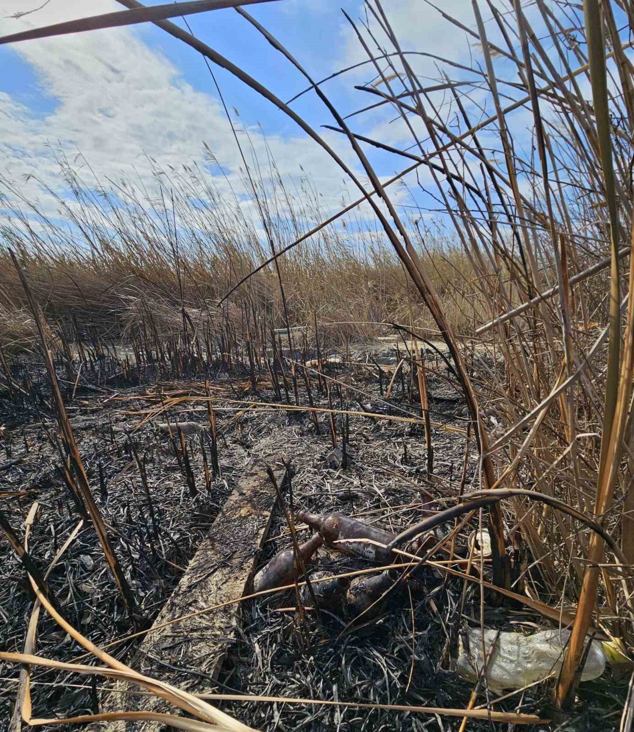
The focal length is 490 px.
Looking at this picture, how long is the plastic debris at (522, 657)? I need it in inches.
9.4
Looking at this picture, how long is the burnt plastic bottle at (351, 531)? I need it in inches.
9.6
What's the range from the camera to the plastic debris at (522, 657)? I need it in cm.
80.6
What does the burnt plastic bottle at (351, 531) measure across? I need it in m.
0.077
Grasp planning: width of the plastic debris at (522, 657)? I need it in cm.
8.8
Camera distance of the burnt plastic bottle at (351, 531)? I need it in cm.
111.5
